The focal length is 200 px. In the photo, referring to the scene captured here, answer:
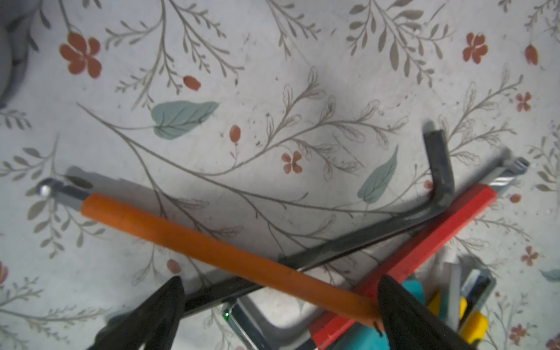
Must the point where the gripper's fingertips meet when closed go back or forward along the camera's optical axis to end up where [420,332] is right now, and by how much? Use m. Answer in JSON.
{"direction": "back", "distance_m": 0.026}

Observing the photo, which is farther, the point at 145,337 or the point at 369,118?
the point at 369,118

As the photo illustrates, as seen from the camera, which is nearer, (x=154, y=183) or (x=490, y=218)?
(x=154, y=183)

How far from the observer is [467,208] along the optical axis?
4.34 inches

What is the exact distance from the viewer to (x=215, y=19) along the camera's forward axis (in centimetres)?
9.8

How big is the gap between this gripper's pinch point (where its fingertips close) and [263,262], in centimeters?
1.4

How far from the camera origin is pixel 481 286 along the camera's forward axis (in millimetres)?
120

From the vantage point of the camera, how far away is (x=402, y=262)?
0.108 m

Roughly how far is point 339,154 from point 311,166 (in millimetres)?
17

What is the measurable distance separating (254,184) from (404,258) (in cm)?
9.0

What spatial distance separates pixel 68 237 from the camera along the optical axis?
0.096 meters

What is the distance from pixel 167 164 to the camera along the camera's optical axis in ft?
0.326

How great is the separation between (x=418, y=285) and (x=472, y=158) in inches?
3.08

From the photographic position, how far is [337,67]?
106 mm

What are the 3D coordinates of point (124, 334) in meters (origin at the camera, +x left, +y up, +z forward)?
(0.049, -0.047, 0.062)

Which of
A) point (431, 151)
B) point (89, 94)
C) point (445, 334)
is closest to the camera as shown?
point (445, 334)

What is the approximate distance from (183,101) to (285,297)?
4.40 inches

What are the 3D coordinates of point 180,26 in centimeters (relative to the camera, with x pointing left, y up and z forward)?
(4.9, 6.8, 9.6)

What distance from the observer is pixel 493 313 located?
12.9 centimetres

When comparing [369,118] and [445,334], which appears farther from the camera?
[369,118]

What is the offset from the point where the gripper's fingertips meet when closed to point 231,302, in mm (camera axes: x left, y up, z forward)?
(26, -13, 12)

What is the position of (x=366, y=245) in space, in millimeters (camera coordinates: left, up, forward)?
(-50, -38, 114)

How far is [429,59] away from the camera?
0.368 ft

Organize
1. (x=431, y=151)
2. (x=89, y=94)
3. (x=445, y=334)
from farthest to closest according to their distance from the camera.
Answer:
(x=431, y=151) → (x=89, y=94) → (x=445, y=334)

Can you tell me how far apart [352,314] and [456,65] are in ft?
0.466

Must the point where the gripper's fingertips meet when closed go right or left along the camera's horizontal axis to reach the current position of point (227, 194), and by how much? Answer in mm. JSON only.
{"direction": "left", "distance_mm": 27}

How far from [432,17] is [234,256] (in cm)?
16.1
